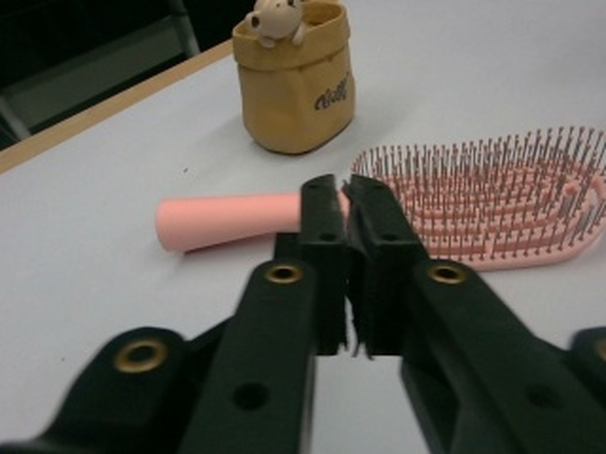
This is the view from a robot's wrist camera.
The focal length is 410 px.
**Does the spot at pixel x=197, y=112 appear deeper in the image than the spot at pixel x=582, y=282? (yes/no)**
Yes

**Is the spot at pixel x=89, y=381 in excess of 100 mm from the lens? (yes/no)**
No

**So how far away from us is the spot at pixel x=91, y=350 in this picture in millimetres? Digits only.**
194

